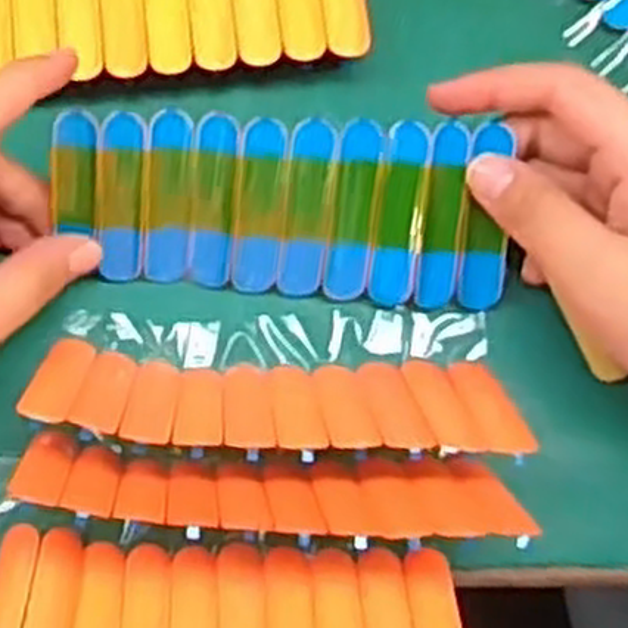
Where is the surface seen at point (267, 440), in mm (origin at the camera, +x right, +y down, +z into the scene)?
(-14, 38, 341)

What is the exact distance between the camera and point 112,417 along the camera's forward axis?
0.341 m

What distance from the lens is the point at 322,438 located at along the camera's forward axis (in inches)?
13.48

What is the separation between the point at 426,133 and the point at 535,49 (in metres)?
0.079

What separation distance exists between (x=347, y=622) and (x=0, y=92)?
19.7 cm

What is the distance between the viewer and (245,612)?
0.365m

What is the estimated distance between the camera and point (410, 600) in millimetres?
374

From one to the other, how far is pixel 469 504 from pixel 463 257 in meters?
0.088

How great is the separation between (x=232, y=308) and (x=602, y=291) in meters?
0.122

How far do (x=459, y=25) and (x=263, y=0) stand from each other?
7.6 centimetres

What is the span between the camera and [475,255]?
0.397 m

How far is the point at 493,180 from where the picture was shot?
14.98 inches

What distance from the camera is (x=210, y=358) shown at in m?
0.390

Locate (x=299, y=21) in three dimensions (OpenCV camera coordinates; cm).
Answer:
(-0.5, -10.3, 40.2)

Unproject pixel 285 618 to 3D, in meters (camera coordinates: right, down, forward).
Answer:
(-0.010, 0.097, 0.365)

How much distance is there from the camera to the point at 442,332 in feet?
1.322

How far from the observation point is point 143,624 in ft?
1.172

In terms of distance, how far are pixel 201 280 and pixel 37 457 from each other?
0.274 feet
